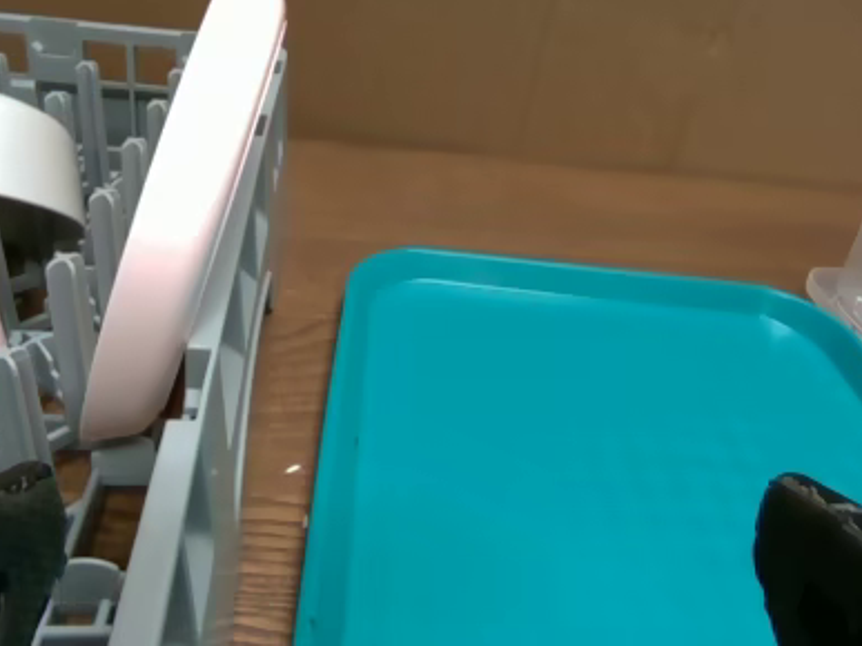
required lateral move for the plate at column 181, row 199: left
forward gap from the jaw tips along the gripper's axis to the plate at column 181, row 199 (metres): 0.11
